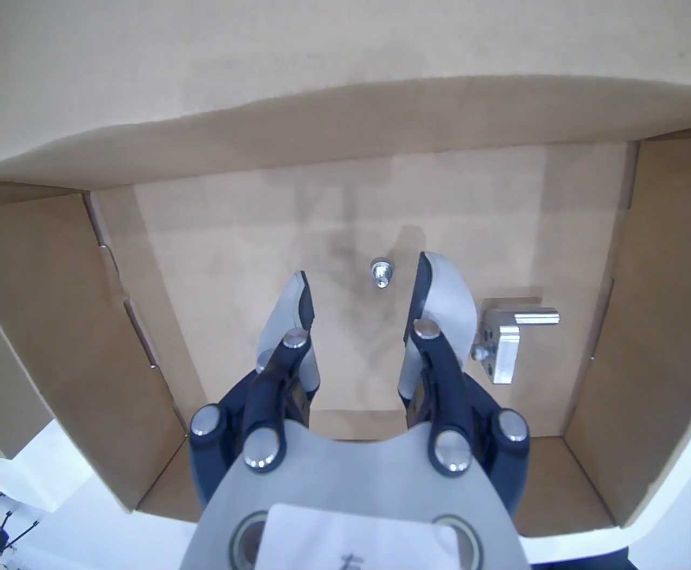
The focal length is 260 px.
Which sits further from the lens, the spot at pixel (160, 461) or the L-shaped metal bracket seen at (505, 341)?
the spot at pixel (160, 461)

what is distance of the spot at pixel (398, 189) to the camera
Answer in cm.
13.2 cm

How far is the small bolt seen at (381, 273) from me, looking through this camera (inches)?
5.7 in

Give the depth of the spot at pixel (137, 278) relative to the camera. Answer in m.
0.159 m

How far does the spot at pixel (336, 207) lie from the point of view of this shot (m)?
0.137 m

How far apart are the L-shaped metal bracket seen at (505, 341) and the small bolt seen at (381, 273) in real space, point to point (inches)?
2.9 in

